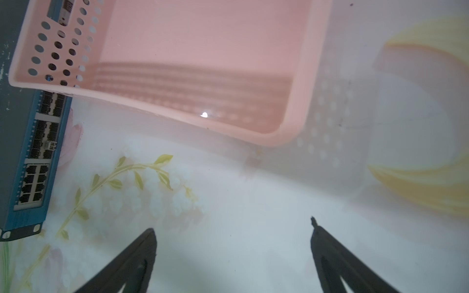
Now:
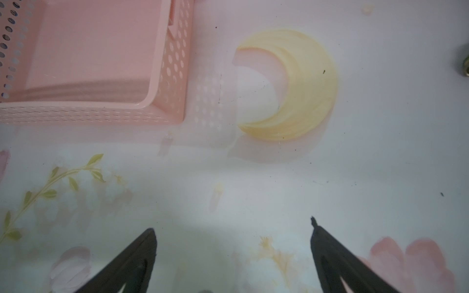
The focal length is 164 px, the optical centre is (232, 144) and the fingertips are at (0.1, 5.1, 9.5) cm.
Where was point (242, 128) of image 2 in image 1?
[375, 174]
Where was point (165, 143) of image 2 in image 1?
[249, 163]
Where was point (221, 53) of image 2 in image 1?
[355, 47]
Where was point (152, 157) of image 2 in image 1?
[230, 177]
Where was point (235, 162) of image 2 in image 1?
[355, 221]
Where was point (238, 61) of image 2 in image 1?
[384, 63]
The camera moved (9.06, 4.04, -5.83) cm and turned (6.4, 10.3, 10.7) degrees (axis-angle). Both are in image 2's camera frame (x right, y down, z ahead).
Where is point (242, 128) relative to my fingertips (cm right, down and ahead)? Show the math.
Match in image 1: (375, 174)
Lens distortion: small
Without the rotation = (375, 174) rotated by (-6.4, -10.3, -10.7) degrees = (336, 166)
Disparity in x = 336 - 242 = 94 px
Pixels from centre = 336 - 232 = 104 px
Depth = (focal length · move right - pixels from centre · move ahead) / disparity = (164 · 9.06 - 104 · (-5.83)) / 94 = (1485.84 - (-606.32)) / 94 = 2092.16 / 94 = 22.3 cm
Right of the camera ≈ 1.4 cm
Down from the camera ≈ -2.0 cm
Offset = (right, down, depth) - fingertips = (1.4, -2.0, 22.3) - (0.1, 5.1, 9.5) = (1.3, -7.1, 12.8) cm
Between the fingers? no
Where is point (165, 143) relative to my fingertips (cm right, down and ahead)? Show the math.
Match in image 1: (249, 163)
Lens distortion: small
Without the rotation = (249, 163) rotated by (-6.4, -10.3, -10.7) degrees = (225, 181)
Disparity in x = 225 - 165 = 60 px
Pixels from centre = 225 - 232 = -7 px
Depth = (focal length · move right - pixels from centre · move ahead) / disparity = (164 · 9.06 - (-7) · (-5.83)) / 60 = (1485.84 - 40.81) / 60 = 1445.03 / 60 = 24.1 cm
Right of the camera = (x - centre x) · depth / focal length = (165 - 232) · 24.1 / 164 = -9.8 cm
Down from the camera = (y - centre y) · depth / focal length = (143 - 144) · 24.1 / 164 = -0.1 cm
Offset = (right, down, depth) - fingertips = (-9.8, -0.1, 24.1) - (0.1, 5.1, 9.5) = (-9.9, -5.2, 14.6) cm
Between the fingers? no
